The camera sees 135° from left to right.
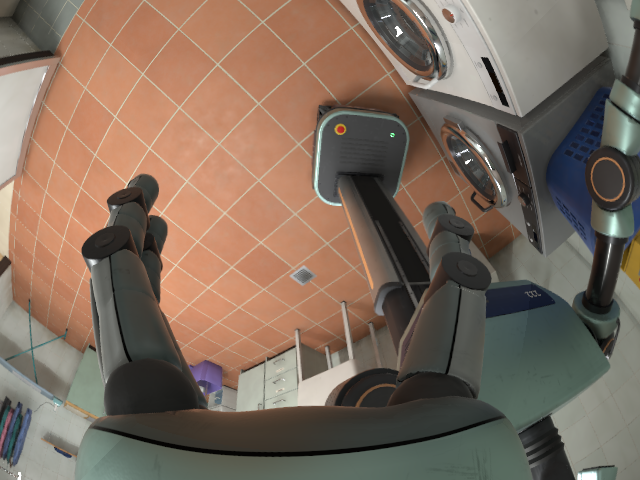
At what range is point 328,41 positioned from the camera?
3.446 feet

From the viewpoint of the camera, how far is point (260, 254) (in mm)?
1744

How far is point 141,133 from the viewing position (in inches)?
46.85

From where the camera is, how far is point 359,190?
3.492ft

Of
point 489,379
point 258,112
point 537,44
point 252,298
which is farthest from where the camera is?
point 252,298

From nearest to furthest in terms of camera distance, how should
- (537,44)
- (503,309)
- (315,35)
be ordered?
(503,309)
(537,44)
(315,35)

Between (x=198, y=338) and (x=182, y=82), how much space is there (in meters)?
2.124

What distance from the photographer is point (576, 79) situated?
45.3 cm

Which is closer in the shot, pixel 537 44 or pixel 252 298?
pixel 537 44

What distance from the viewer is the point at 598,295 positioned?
279 mm

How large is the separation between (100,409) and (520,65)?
13.316ft

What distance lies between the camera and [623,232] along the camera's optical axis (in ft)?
0.716

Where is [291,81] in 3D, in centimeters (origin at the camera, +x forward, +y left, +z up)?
(115.6, 13.8, 77.0)

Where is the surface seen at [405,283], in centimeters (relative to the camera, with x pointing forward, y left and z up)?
(63.0, -20.8, -10.6)

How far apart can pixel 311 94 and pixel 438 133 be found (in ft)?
2.250

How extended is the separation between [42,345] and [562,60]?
459.1cm

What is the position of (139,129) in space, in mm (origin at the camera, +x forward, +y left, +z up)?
(1175, 994, 609)

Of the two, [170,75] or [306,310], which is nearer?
[170,75]

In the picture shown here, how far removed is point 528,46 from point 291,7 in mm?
1037

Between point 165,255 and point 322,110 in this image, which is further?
point 165,255

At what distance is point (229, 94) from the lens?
115.6cm

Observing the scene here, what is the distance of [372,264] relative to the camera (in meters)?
0.717

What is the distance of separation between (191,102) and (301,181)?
74.3cm
